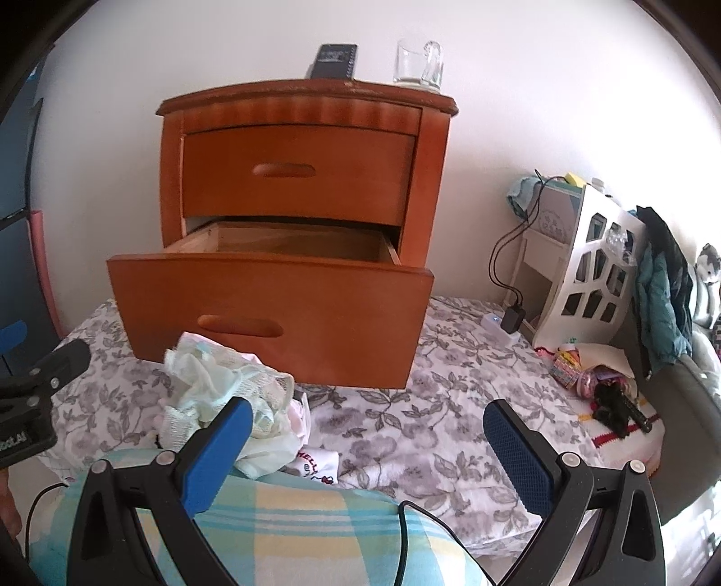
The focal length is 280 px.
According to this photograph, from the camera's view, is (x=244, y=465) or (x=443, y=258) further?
(x=443, y=258)

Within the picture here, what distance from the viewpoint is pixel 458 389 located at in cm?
50.3

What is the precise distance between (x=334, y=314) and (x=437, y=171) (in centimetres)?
27.8

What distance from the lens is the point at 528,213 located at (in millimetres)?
673

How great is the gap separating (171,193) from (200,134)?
0.373 ft

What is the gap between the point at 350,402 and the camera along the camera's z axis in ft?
1.483

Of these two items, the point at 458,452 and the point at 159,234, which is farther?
the point at 159,234

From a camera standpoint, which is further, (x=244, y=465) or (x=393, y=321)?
(x=393, y=321)

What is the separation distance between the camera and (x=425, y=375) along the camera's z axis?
53.3cm

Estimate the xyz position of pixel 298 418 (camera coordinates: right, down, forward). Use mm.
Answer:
(-64, 98, 254)

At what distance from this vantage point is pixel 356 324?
0.909 ft

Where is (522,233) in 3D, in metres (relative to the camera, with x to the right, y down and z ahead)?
(0.521, -0.276, 0.776)

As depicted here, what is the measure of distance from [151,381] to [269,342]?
338mm

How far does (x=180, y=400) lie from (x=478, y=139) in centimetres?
89.2

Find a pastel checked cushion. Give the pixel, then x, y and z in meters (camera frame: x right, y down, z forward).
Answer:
(289,528), at (-0.047, 0.131, 0.132)

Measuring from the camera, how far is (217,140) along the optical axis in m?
0.330

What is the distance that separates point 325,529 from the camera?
137 mm

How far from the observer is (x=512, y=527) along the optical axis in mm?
258
